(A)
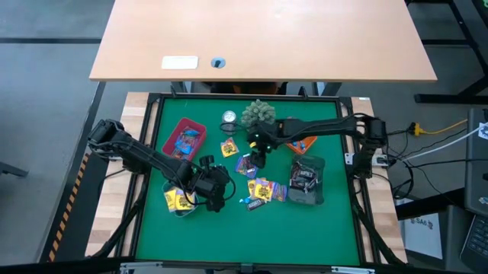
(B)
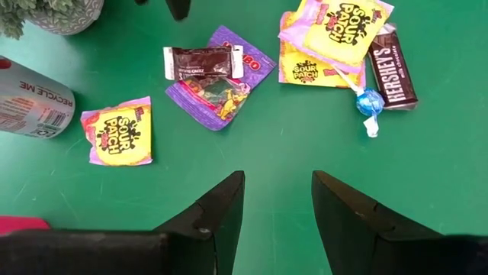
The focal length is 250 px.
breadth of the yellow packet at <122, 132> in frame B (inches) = 2.4
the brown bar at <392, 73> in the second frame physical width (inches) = 1.1
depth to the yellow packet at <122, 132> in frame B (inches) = 9.8
